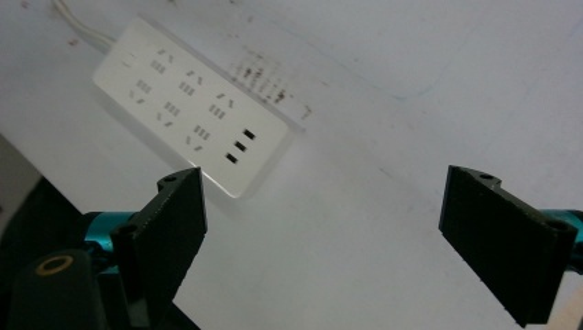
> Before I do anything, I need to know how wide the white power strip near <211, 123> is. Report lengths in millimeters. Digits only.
87
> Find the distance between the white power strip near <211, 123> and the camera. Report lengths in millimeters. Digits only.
289
